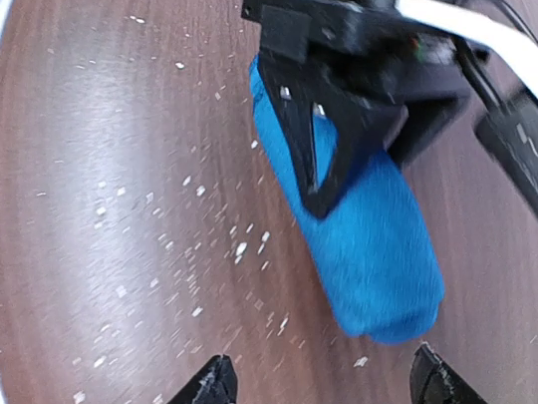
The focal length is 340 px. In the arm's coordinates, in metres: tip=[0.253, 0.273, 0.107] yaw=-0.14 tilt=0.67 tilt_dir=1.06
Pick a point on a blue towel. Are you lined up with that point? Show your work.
Blue towel: at (371, 248)
Going straight down, the gripper lands at: (279, 321)
Gap right in the image ≈ 0.033 m
Gap up in the image ≈ 0.040 m
Image right, in the arm's axes = (cos(yaw), sin(yaw)) = (cos(-0.14), sin(-0.14)) = (0.990, -0.140)
Image up, in the arm's axes = (-sin(yaw), cos(yaw)) = (0.140, 0.990)
Move = gap right · image right + gap up · image up = 0.033 · (0.990, -0.140) + 0.040 · (0.140, 0.990) = (0.038, 0.035) m
Goal = tip + move = (0.253, 0.273) + (0.038, 0.035) = (0.291, 0.308) m
Length of the move = √(0.038² + 0.035²) = 0.052 m
Lined up (within 0.02 m)? 0.052 ≥ 0.02, so no
